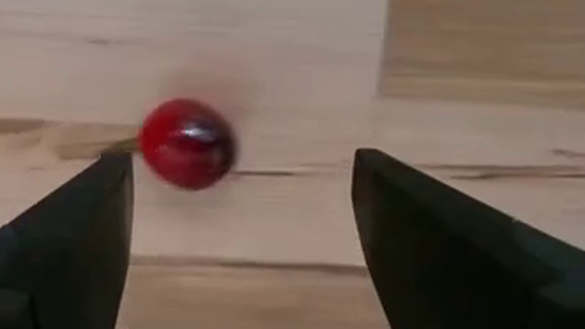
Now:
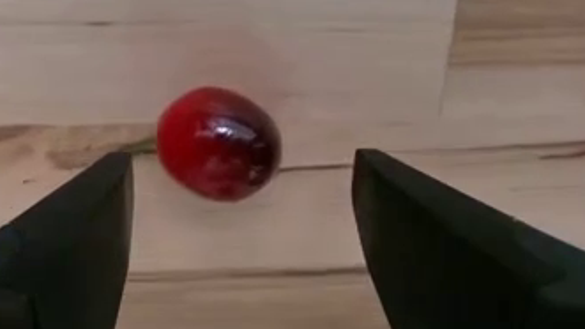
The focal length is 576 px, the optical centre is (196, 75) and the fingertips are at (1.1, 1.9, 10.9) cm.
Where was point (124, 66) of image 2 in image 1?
[117, 77]
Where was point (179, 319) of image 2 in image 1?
[158, 301]
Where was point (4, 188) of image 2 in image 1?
[14, 173]
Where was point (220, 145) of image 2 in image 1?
[192, 147]
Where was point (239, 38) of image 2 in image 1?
[211, 61]
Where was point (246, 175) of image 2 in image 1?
[211, 174]
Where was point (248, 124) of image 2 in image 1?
[214, 131]
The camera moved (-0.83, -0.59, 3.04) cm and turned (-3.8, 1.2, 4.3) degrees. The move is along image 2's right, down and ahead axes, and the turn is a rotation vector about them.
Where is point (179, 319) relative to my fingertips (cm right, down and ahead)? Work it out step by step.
Match in image 1: (158, 301)
Lens distortion: small
Corrected for the turn = (158, 301) rotated by (3.8, -1.2, -4.3) degrees = (162, 261)
Shift in y = 261 − 319 = -58 px
Pixels from centre = 261 − 75 = 186 px
Depth = (focal length × move down − pixels from centre × move ahead) / shift = (576 × (-0.59) − 186 × 3.04) / (-58) = (-339.84 − 565.44) / (-58) = -905.28 / (-58) = 15.6 cm
Right of the camera = (x − centre x) × depth / focal length = (179 − 196) × 15.6 / 576 = -0.5 cm
Down from the camera = (y − centre y) × depth / focal length = (319 − 75) × 15.6 / 576 = 6.6 cm
Offset = (right, down, depth) − fingertips = (-0.5, 6.6, 15.6) − (1.1, 1.9, 10.9) = (-1.6, 4.7, 4.7) cm
If I closed now, would that point be between the fingertips? no
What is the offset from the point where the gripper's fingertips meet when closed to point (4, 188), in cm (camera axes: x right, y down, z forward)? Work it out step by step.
Match in image 1: (14, 173)
Lens distortion: small
Corrected for the turn = (14, 173) rotated by (3.8, -1.2, -4.3) degrees = (9, 148)
Shift in y = 148 − 188 = -40 px
Pixels from centre = 148 − 75 = 73 px
Depth = (focal length × move down − pixels from centre × move ahead) / shift = (576 × (-0.59) − 73 × 3.04) / (-40) = (-339.84 − 221.92) / (-40) = -561.76 / (-40) = 14.0 cm
Right of the camera = (x − centre x) × depth / focal length = (4 − 196) × 14.0 / 576 = -4.7 cm
Down from the camera = (y − centre y) × depth / focal length = (188 − 75) × 14.0 / 576 = 2.7 cm
Offset = (right, down, depth) − fingertips = (-4.7, 2.7, 14.0) − (1.1, 1.9, 10.9) = (-5.8, 0.8, 3.1) cm
If I closed now, would that point be between the fingertips? no
